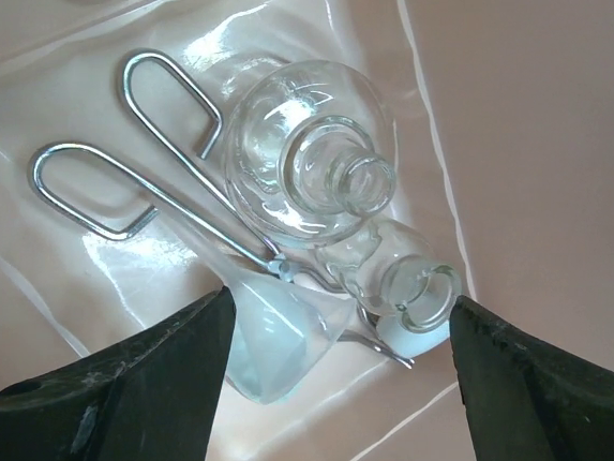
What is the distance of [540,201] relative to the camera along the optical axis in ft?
0.59

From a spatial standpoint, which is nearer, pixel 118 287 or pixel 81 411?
pixel 81 411

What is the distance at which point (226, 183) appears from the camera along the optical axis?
0.721 ft

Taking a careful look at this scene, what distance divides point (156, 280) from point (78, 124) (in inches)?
2.79

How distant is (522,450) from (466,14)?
0.15 m

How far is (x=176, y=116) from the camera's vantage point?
0.21 m

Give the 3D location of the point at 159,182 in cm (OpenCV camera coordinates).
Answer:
(-6.3, -2.0, 20.6)

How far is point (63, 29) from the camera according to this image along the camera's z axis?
183mm

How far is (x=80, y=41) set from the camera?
18.6cm

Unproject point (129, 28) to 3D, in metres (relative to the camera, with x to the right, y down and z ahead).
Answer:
(-0.070, -0.080, 0.190)

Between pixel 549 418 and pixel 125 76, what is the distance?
19.2 centimetres

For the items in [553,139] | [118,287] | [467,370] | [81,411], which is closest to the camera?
[81,411]

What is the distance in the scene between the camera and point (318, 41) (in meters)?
0.22

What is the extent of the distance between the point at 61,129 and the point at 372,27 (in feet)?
0.45

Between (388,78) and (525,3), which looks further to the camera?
(388,78)

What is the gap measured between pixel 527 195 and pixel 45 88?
195 millimetres

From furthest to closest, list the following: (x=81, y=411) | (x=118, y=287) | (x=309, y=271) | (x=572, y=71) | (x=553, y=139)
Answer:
(x=309, y=271) > (x=118, y=287) > (x=553, y=139) > (x=572, y=71) > (x=81, y=411)

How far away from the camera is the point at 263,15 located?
0.21 metres

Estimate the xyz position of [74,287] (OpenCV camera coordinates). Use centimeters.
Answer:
(-9.2, 2.3, 19.2)

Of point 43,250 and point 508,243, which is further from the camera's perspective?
point 508,243

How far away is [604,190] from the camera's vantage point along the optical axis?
0.15m

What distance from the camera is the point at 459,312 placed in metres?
0.13

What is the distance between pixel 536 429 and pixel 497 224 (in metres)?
0.15
